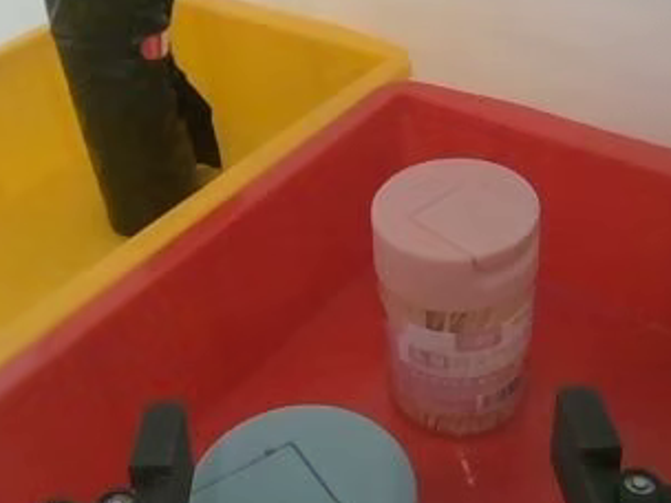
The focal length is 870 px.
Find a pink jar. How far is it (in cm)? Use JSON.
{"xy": [453, 219], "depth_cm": 24.9}
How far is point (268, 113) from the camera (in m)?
0.416
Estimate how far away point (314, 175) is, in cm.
30.9
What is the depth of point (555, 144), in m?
0.298
